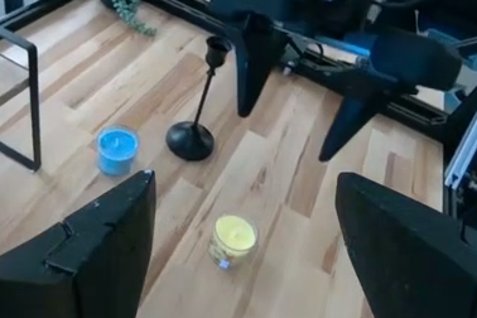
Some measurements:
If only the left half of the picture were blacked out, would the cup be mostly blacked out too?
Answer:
yes
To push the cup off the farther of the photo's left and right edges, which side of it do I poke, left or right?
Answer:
left
